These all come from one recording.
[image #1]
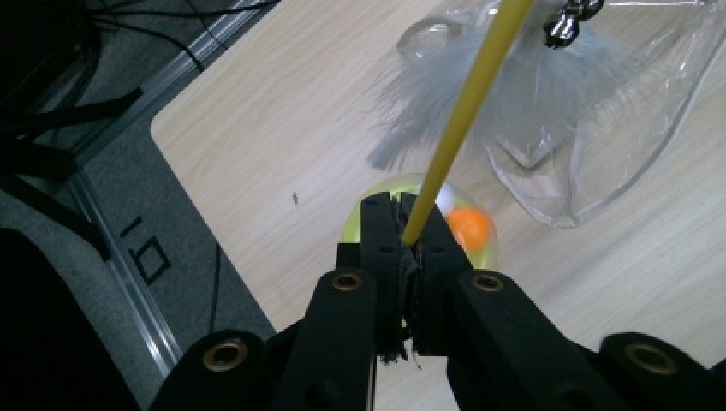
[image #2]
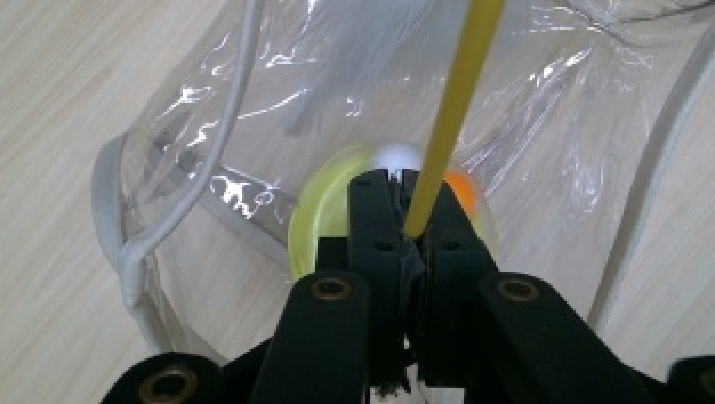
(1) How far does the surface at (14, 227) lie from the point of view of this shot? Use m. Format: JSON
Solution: {"result_m": 0.32}
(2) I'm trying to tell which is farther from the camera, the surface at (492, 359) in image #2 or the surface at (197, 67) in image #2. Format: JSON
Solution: {"result": "surface at (197, 67) in image #2"}
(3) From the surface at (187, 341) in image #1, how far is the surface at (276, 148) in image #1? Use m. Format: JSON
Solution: {"result_m": 0.96}
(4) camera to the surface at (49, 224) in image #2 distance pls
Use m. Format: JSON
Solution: {"result_m": 0.32}
